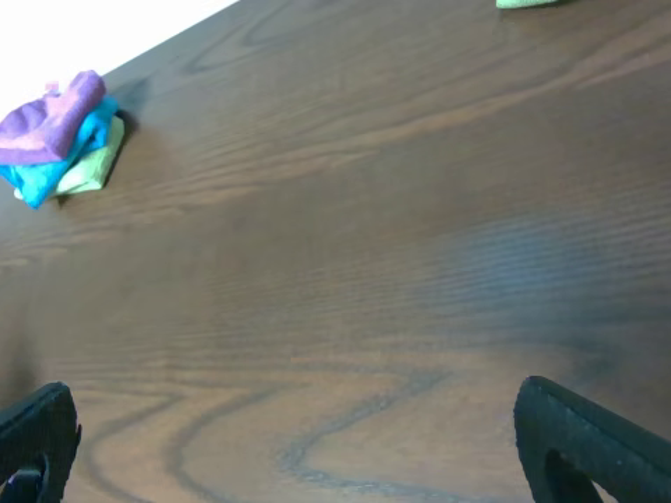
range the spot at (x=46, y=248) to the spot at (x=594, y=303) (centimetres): 55.6
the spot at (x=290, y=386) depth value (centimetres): 30.0
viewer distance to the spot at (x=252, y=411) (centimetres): 30.3
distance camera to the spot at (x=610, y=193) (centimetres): 27.4
